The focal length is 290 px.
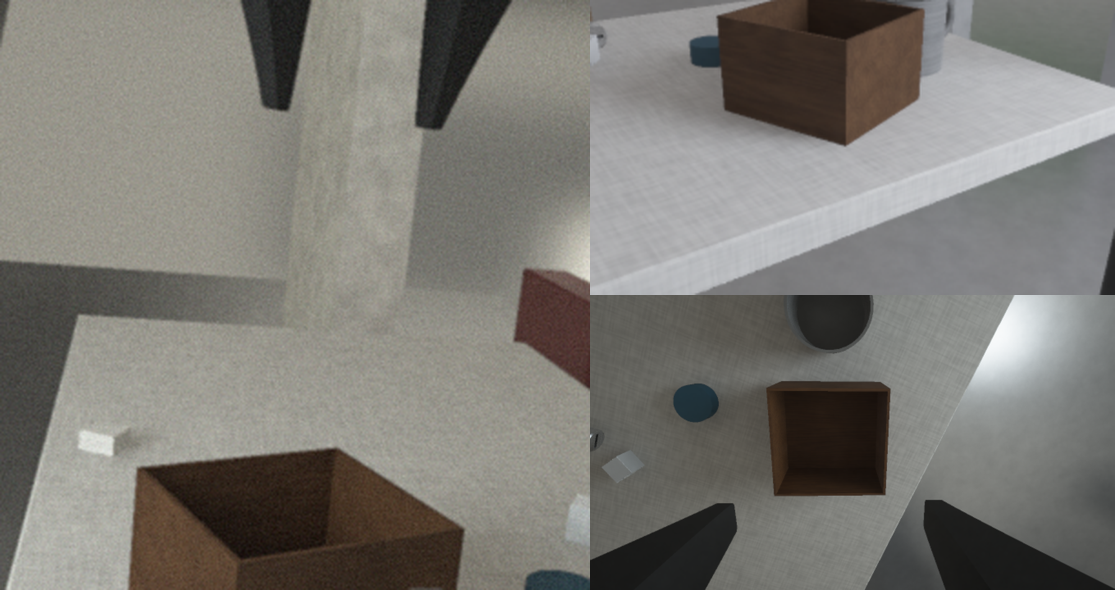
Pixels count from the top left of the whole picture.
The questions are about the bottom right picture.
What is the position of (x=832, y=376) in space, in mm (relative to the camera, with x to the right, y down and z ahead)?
(-26, -87, 384)

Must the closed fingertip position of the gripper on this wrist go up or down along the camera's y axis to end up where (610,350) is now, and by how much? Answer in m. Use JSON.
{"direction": "up", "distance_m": 0.145}

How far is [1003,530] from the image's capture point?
120.9 cm

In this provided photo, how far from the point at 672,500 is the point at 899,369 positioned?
1.222 ft

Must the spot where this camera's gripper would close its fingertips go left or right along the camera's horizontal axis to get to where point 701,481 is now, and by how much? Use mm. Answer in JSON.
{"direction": "left", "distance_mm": 207}

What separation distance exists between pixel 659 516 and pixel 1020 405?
1.117m

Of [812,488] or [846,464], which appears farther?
[846,464]

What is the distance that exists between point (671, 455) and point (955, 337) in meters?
0.415

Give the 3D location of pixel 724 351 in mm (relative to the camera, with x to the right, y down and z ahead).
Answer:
(-161, -115, 369)

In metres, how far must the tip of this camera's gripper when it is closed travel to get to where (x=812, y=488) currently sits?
0.234

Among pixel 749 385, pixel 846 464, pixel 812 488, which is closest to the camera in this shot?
pixel 812 488

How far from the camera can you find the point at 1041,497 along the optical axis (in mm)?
1171

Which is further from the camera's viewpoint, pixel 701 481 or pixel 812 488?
pixel 701 481

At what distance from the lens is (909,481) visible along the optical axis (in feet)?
1.416

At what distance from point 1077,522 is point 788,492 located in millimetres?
1360

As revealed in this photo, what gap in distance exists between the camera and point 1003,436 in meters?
1.091

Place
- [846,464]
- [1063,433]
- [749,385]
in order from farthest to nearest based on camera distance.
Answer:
[1063,433], [846,464], [749,385]

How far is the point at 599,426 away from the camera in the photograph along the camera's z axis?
390 millimetres

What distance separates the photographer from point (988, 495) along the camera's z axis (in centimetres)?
115.9

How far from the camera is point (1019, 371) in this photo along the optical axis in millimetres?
1024

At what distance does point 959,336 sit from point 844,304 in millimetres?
152

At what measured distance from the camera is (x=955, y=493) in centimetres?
115.1

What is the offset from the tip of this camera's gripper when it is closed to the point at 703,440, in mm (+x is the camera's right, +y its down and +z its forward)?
(-194, -33, 277)

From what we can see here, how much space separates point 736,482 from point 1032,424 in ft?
3.504

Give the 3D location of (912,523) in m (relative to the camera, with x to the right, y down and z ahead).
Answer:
(0.240, 0.326, 1.181)

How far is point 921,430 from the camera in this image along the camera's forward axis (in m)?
0.410

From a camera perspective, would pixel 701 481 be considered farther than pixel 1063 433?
No
